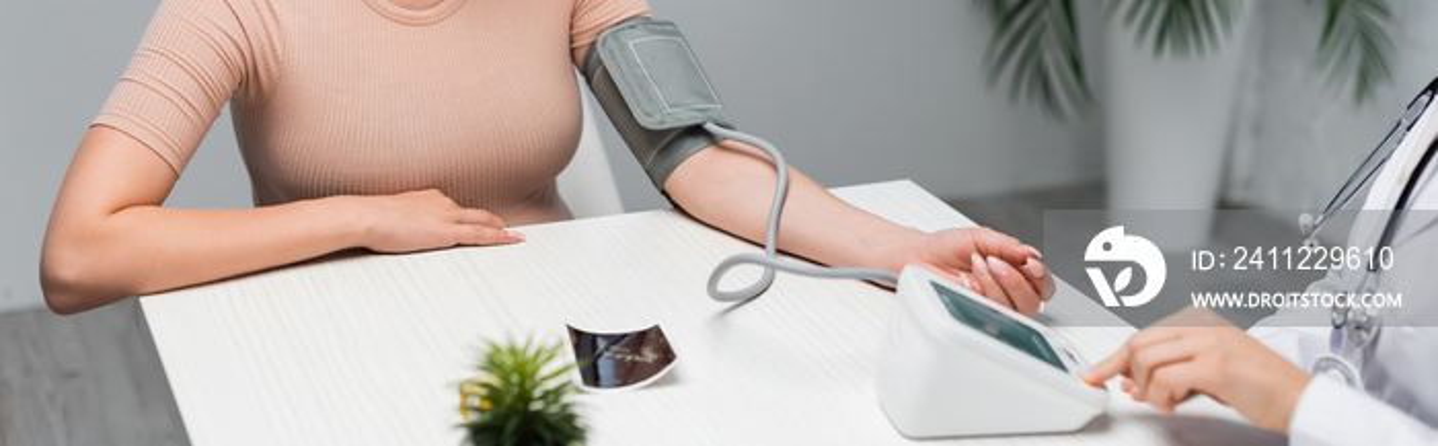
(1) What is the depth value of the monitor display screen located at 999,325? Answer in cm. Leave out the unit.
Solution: 143.8
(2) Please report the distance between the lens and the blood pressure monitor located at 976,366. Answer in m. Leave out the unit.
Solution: 1.393
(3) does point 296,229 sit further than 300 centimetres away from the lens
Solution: No.
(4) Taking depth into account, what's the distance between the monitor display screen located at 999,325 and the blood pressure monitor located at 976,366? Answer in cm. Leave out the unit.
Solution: 5.4
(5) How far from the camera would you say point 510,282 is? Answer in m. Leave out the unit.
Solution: 1.696
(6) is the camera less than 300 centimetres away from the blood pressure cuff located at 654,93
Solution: Yes.
